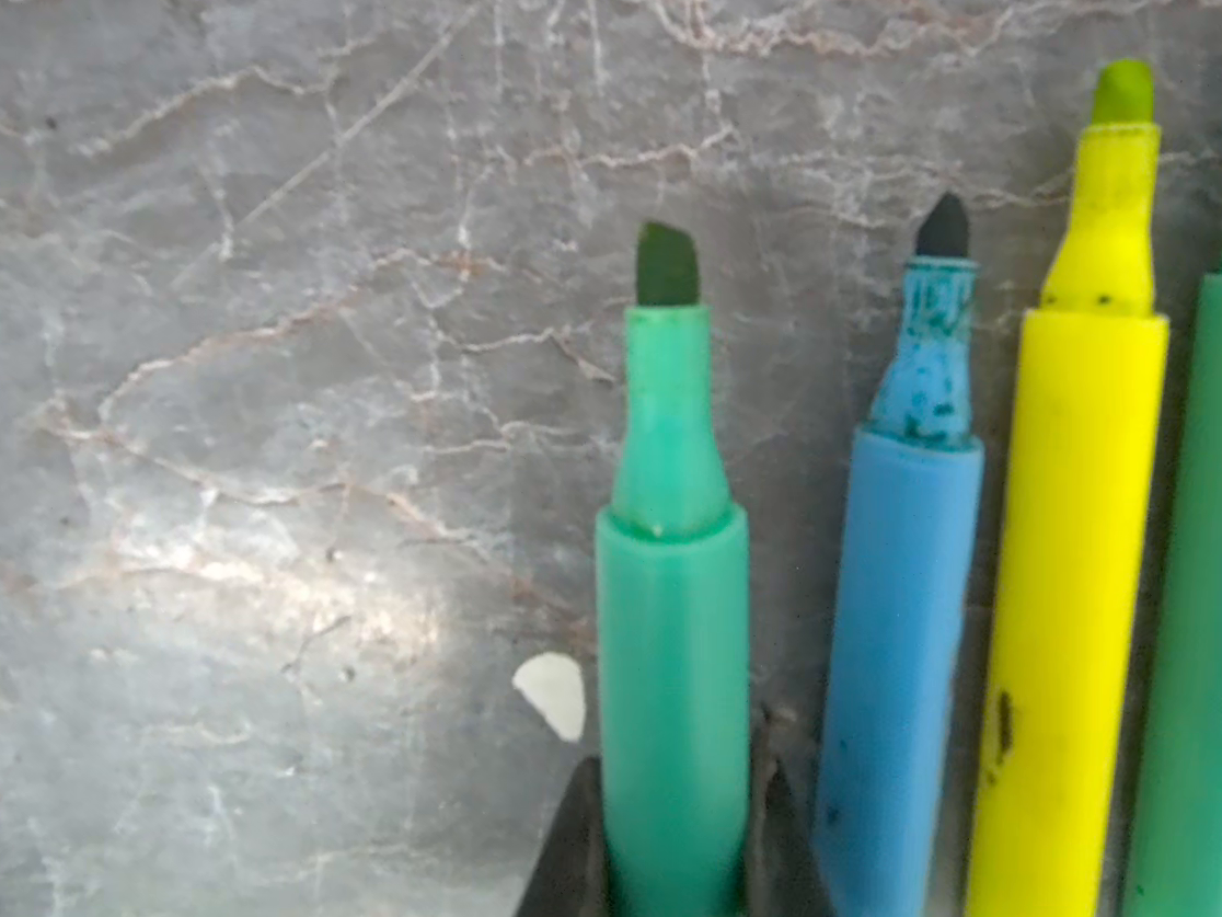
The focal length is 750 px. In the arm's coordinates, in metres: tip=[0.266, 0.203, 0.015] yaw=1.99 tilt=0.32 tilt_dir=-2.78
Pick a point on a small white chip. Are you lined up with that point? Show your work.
Small white chip: at (552, 695)
Where the gripper would land: (665, 806)
Offset right in the image ≈ -0.015 m
Offset up in the image ≈ 0.010 m
Image right, in the arm's axes = (cos(yaw), sin(yaw)) = (cos(1.99), sin(1.99)) = (-0.407, 0.913)
Image up, in the arm's axes = (-sin(yaw), cos(yaw)) = (-0.913, -0.407)
Move = offset right * image right + offset up * image up = -0.015 * (-0.407, 0.913) + 0.010 * (-0.913, -0.407) = (-0.003, -0.018) m
Goal = tip + move = (0.266, 0.203) + (-0.003, -0.018) = (0.263, 0.185) m
Length of the move = sqrt((-0.003)^2 + (-0.018)^2) = 0.018 m
Lined up (within 0.02 m)? 0.018 < 0.02, so yes
